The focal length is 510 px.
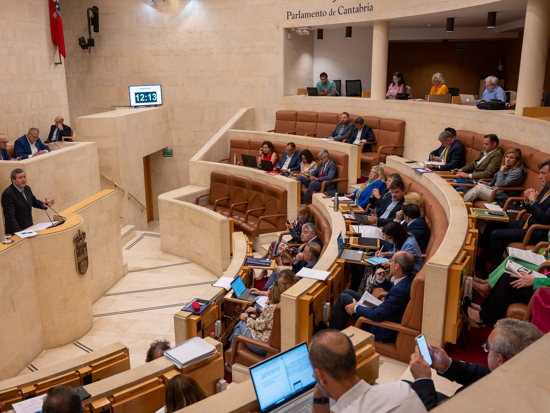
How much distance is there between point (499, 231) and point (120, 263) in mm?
6379

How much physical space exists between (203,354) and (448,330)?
6.52ft

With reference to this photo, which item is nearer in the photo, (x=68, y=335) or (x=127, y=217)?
(x=68, y=335)

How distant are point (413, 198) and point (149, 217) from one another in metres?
10.1

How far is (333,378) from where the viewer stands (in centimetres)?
225

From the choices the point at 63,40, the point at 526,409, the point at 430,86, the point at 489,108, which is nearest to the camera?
the point at 526,409

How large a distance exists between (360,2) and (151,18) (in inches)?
232

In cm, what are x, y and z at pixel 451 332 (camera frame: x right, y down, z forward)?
(144, 103, 419)

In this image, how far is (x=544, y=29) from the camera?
24.7 ft

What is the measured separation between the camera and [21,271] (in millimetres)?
6233

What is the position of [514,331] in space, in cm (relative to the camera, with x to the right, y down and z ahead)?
(116, 60, 249)

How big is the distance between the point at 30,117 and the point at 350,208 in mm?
7779

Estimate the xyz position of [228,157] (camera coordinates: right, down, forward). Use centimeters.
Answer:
(-112, -116, 1211)

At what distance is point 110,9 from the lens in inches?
544

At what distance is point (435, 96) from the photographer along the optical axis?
31.8ft

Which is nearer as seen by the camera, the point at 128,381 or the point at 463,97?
the point at 128,381

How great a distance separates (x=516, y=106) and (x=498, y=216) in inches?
119

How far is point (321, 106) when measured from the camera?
11.8 meters

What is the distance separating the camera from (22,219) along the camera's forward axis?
7.22 meters

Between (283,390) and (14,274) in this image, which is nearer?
(283,390)

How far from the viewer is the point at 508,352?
8.06 ft

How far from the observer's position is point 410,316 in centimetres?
419

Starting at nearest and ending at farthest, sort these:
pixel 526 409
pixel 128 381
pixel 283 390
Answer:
pixel 526 409, pixel 283 390, pixel 128 381
